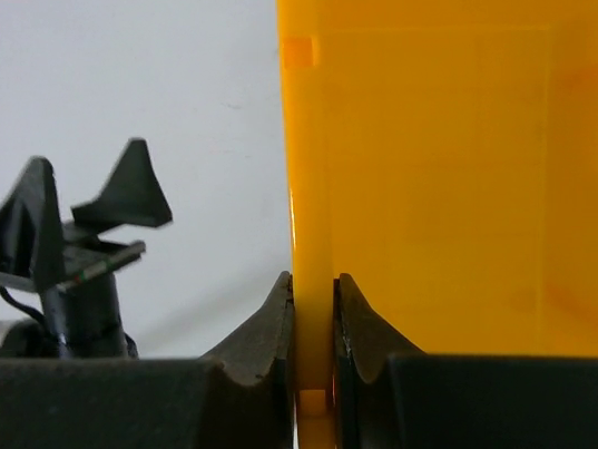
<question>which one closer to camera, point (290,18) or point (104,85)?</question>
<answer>point (290,18)</answer>
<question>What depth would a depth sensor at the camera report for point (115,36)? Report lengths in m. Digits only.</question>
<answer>0.638</answer>
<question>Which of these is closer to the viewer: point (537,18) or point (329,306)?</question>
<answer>point (329,306)</answer>
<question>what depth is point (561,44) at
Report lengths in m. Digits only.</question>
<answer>0.185</answer>
